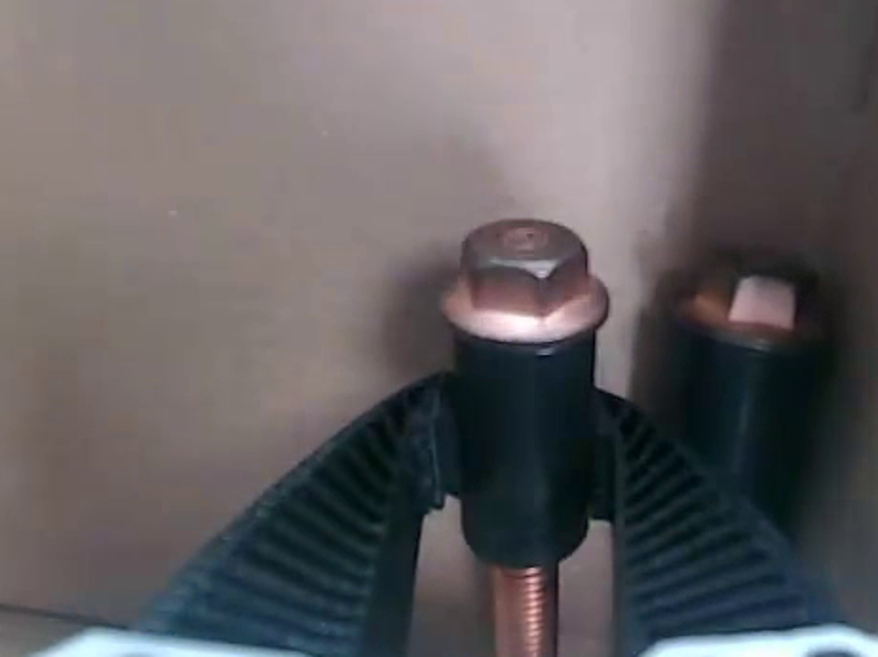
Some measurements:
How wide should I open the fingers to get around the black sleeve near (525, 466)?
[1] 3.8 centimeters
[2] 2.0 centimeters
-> [2] 2.0 centimeters
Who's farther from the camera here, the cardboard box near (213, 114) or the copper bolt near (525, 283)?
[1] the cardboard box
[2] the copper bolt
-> [1] the cardboard box
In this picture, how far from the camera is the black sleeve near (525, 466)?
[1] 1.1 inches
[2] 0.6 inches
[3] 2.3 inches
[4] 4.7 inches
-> [4] 4.7 inches
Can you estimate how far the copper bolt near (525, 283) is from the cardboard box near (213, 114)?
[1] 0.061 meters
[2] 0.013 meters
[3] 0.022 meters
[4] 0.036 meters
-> [1] 0.061 meters
